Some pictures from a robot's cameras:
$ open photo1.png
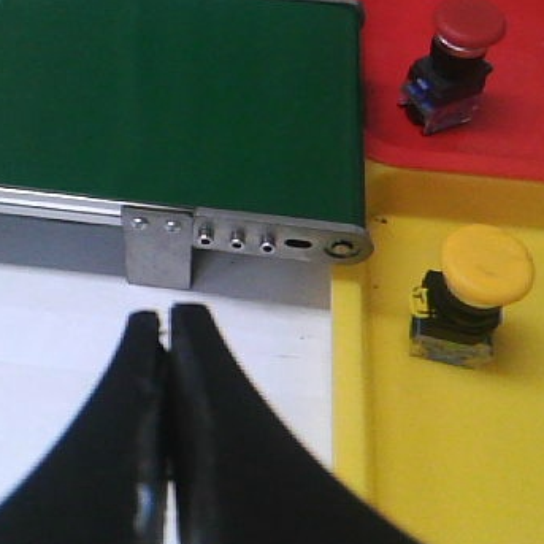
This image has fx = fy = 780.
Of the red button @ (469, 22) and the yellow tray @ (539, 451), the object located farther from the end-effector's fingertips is the red button.
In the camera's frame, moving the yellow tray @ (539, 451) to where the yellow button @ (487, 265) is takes 3 centimeters to the left, 9 centimeters up and 2 centimeters back.
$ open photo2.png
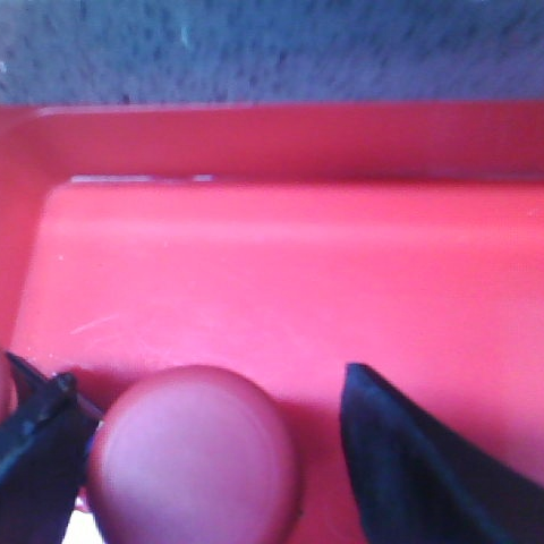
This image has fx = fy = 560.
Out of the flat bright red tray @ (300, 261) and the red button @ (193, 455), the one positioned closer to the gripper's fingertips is the red button.
